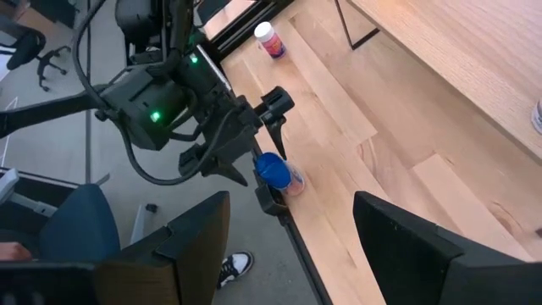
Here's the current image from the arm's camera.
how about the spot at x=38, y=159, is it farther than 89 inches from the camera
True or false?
true
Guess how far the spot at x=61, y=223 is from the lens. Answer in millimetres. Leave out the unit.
1283
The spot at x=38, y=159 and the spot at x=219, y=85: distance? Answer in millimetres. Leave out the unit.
3604
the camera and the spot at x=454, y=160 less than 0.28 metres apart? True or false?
false
